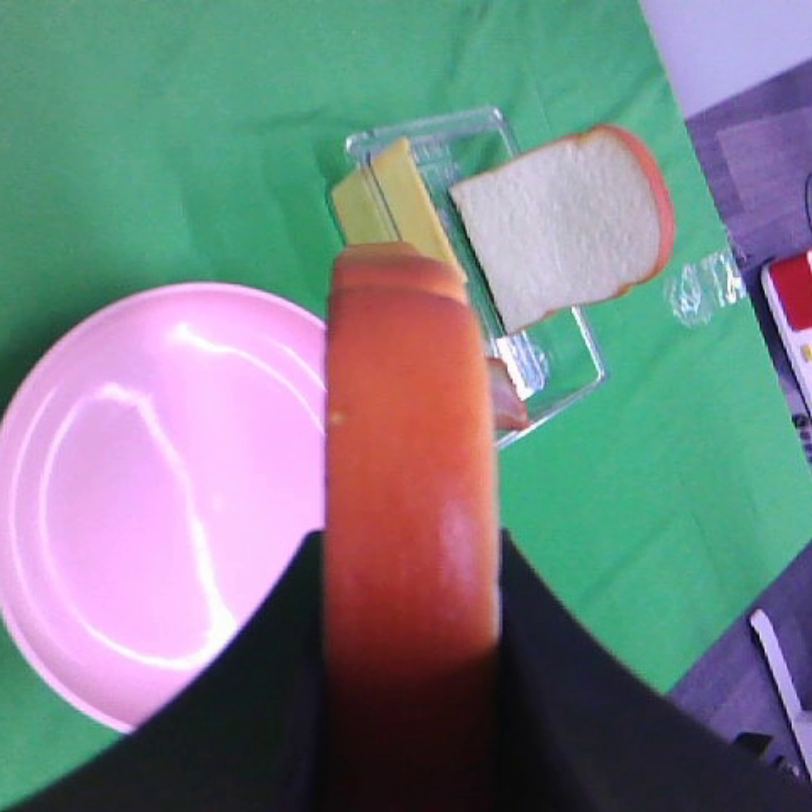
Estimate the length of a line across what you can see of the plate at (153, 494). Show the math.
Physical size: about 19.4 cm
Edges: (20, 649), (288, 302)
Size in pixels = sqrt((288 - 20)^2 + (649 - 302)^2) = 438 px
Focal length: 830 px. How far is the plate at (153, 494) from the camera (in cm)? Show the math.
Distance = focal length * physical size / size in pixels = 830 * 19.4 / 438 = 36.8 cm
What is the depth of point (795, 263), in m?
1.92
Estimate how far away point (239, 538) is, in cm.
38.9
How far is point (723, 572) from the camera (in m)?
0.67
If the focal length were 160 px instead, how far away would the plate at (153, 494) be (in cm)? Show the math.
Distance = focal length * physical size / size in pixels = 160 * 19.4 / 438 = 7.1 cm
